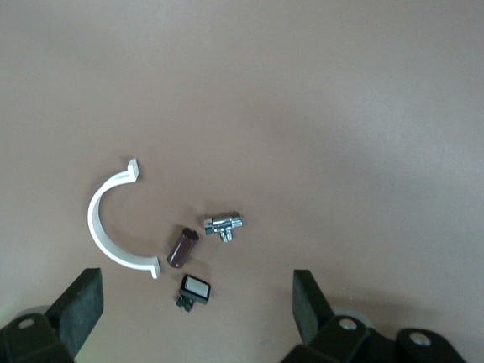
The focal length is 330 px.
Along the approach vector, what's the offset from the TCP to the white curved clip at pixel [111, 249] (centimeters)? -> Estimated 35.2 centimeters.
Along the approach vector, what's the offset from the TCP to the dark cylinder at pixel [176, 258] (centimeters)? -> Estimated 34.1 centimeters.
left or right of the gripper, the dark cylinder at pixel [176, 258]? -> Confirmed: left.
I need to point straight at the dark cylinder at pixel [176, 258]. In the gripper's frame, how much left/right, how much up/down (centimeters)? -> The sideways and vertical offset from the gripper's axis to the dark cylinder at pixel [176, 258] is 5.5 centimeters to the left and 11.6 centimeters down.
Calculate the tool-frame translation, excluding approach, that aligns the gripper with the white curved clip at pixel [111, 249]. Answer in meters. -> Move the gripper 0.162 meters to the left and 0.107 meters down.
